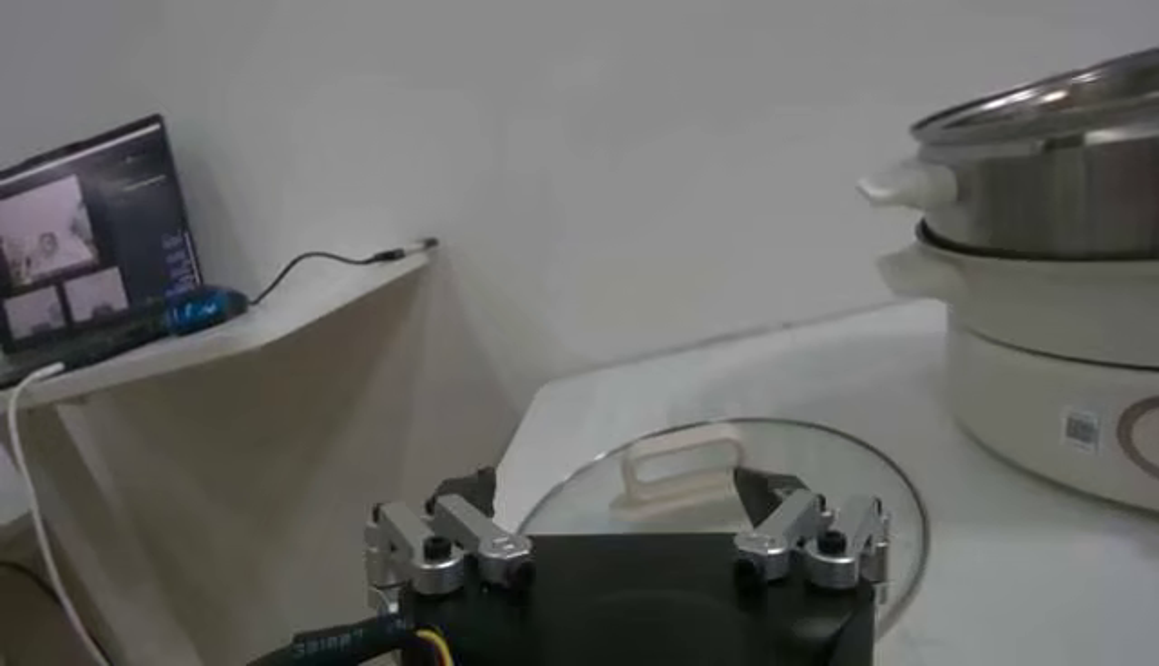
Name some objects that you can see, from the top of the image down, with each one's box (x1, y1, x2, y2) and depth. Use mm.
stainless steel steamer pot: [858, 49, 1159, 261], 277 mm
white electric cooker: [858, 49, 1159, 510], 295 mm
glass pot lid: [913, 49, 1159, 145], 266 mm
black laptop: [0, 116, 201, 385], 793 mm
blue usb device: [163, 286, 250, 335], 551 mm
white electric cooker: [496, 300, 1159, 666], 306 mm
glass pot lid: [520, 418, 929, 635], 413 mm

